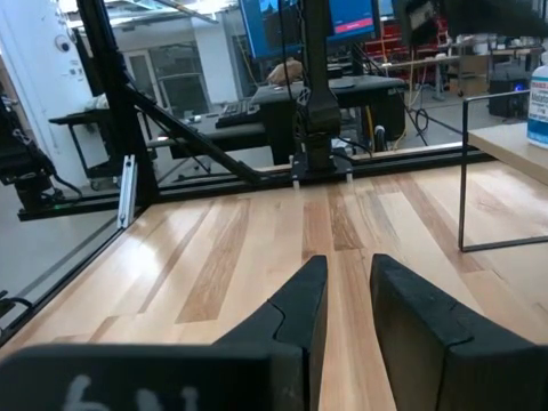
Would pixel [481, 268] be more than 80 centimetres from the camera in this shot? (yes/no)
No.
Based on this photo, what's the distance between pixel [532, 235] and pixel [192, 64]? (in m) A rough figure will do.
3.88 metres.
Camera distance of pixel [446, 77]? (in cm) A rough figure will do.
355 centimetres.
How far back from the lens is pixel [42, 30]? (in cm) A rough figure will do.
305 centimetres.
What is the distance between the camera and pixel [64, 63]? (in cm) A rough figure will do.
316 centimetres.
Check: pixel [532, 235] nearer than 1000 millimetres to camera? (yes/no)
Yes.
